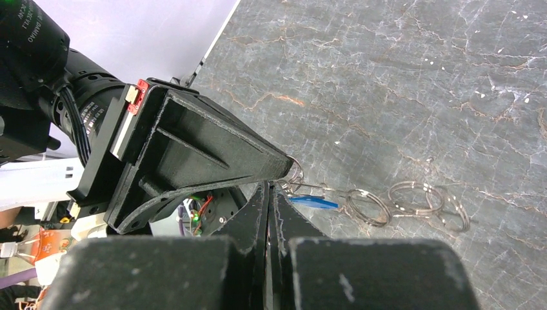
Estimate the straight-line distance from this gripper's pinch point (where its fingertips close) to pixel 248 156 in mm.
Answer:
25

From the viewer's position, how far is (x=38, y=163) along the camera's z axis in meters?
0.358

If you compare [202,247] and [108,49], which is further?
[108,49]

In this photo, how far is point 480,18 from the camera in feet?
0.886

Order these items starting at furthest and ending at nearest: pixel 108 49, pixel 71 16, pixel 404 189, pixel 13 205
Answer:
1. pixel 108 49
2. pixel 71 16
3. pixel 13 205
4. pixel 404 189

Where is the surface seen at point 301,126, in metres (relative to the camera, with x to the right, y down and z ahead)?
(0.041, -0.041, 0.390)

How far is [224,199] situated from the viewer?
1.477 ft

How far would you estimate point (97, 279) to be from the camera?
0.100 ft

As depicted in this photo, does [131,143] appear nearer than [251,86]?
Yes

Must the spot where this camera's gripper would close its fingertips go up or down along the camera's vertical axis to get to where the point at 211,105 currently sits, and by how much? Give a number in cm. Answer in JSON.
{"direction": "up", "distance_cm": 4.9}

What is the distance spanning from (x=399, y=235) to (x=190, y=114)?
0.774 feet

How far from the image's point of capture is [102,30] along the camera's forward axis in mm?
537

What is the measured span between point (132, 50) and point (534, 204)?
67.7 centimetres

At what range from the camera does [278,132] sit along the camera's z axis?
41.6cm

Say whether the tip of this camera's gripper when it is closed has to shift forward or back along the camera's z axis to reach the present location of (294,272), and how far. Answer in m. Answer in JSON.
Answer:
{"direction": "back", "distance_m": 0.116}

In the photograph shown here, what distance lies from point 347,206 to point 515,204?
5.91 inches

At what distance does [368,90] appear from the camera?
0.334 m

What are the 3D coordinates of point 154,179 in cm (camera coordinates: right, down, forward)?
(-7.6, 1.5, 18.0)

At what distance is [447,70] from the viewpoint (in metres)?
0.281

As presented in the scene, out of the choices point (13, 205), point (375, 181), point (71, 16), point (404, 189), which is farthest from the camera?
point (71, 16)

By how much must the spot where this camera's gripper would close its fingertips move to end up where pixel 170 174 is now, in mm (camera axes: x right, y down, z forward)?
(-64, -5, 30)

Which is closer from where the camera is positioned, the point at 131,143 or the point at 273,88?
the point at 131,143

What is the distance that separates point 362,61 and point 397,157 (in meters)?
0.131

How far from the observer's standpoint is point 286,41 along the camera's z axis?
44.0 centimetres

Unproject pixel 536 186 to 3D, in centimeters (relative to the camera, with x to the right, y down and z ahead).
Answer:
(21.3, 2.4, 22.3)

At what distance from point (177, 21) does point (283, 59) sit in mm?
304

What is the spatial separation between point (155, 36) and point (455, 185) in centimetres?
60.6
